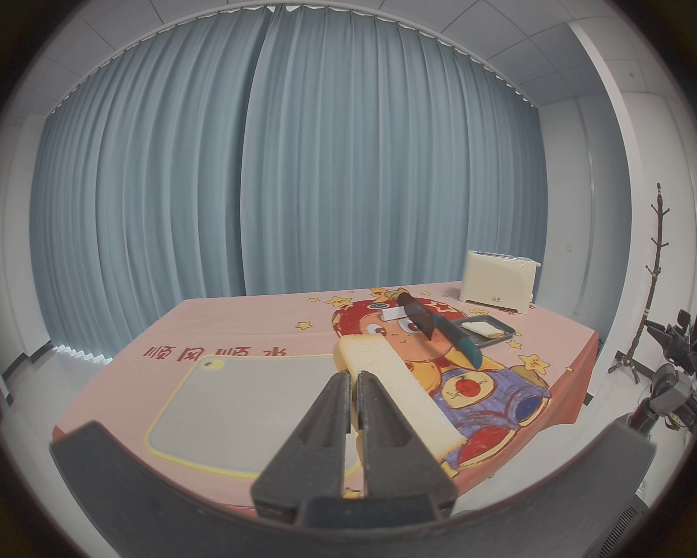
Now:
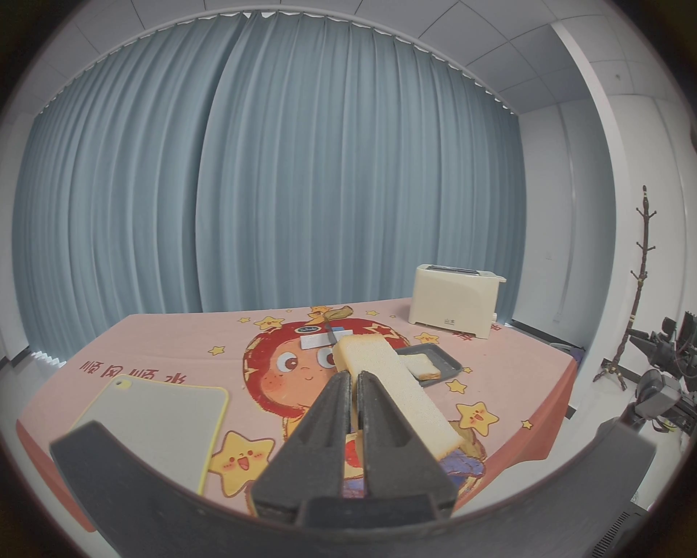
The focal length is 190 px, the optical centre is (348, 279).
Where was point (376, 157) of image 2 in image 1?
[411, 149]
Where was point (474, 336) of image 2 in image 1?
[516, 311]
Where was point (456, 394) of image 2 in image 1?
[515, 349]
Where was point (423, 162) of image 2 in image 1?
[453, 155]
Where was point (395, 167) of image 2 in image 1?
[428, 159]
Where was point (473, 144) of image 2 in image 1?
[498, 136]
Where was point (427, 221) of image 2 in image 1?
[457, 211]
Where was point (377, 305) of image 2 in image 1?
[428, 287]
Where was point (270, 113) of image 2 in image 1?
[309, 105]
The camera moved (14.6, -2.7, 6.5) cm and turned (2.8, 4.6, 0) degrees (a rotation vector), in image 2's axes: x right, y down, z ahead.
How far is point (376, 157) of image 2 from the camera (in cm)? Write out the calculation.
In image 1: (411, 149)
Lens distortion: too large to triangulate
Depth ≈ 106.8 cm
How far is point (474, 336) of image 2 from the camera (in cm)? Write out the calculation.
In image 1: (516, 311)
Lens distortion: too large to triangulate
Depth ≈ 43.2 cm
